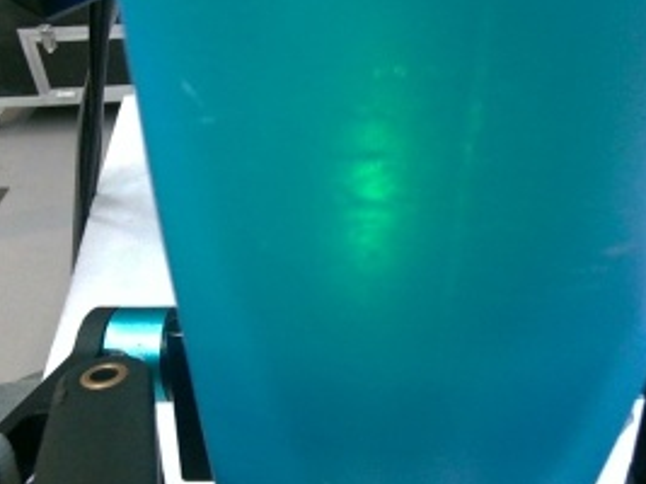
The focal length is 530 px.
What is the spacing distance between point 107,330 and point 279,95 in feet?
0.199

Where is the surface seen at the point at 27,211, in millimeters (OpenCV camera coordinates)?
(-853, -87, 1494)

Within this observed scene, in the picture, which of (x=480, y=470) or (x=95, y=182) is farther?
(x=95, y=182)

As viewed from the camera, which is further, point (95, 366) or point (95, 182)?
point (95, 182)

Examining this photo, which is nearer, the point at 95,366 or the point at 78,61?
the point at 95,366

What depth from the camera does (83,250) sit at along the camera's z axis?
0.274 meters

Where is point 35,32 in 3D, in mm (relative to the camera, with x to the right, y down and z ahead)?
(-894, -650, 1608)

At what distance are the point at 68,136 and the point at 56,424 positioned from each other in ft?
6.691

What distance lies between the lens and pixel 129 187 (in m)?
0.321

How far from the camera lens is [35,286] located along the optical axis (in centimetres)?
124.7

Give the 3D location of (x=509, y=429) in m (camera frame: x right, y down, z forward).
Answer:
(0.021, 0.021, 0.059)

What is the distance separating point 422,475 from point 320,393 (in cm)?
1.7

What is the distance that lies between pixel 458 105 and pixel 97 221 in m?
0.288

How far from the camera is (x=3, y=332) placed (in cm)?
113.6

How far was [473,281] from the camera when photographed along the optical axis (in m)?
0.048

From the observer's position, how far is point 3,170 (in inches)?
66.11

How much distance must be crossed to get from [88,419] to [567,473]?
6.0 centimetres

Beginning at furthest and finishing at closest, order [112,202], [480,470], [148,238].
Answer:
[112,202]
[148,238]
[480,470]

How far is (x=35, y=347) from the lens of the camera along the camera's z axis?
1.103m

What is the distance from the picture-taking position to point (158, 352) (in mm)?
85

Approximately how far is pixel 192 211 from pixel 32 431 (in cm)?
4.9

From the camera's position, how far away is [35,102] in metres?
1.740

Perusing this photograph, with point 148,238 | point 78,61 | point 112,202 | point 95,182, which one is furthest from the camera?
point 78,61
